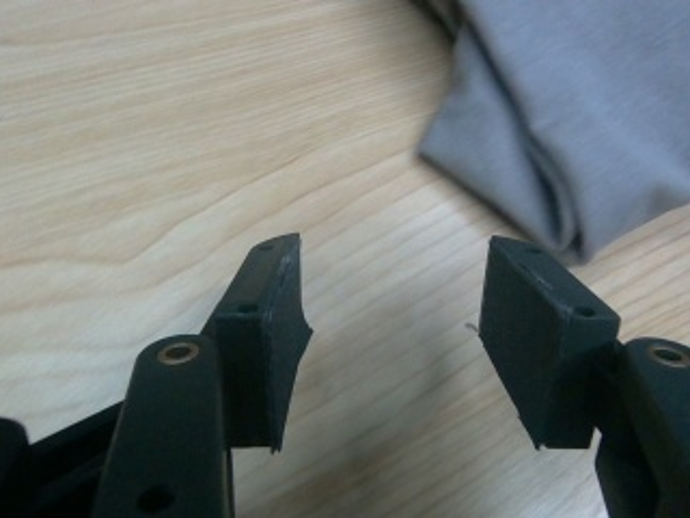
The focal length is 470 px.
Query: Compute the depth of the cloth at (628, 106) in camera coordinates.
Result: 5.8 in
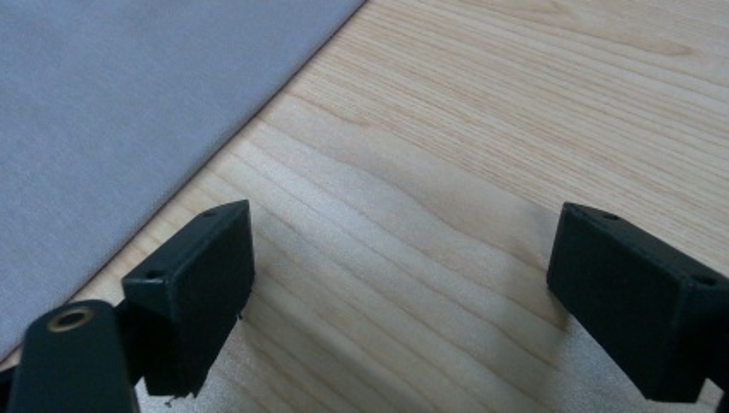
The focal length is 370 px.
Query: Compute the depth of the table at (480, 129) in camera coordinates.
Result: 4.9 in
